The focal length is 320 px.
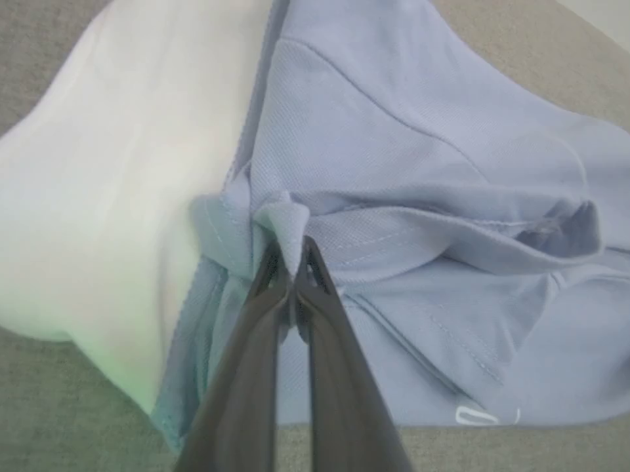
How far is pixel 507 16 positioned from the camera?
0.838 ft

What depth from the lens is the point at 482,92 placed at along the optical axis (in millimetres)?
188

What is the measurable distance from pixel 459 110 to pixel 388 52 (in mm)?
52

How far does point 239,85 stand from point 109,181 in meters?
0.066

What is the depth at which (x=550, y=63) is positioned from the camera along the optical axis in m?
0.264

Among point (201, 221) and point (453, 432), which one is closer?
point (201, 221)

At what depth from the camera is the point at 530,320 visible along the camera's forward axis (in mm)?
155

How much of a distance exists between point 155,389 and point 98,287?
1.47 inches

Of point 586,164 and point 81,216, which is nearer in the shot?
point 81,216

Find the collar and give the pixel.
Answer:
(387, 235)

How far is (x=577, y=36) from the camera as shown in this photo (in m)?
0.321

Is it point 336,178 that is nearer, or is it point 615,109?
point 336,178

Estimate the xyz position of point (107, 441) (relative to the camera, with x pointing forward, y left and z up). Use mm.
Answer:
(92, 64, -64)

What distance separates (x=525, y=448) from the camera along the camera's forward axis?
169 mm

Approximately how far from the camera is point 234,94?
5.06 inches

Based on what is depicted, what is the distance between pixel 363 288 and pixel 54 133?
4.82 inches

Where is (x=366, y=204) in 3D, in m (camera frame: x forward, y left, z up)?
(0.127, -0.020, 0.012)

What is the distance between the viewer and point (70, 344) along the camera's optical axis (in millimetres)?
91
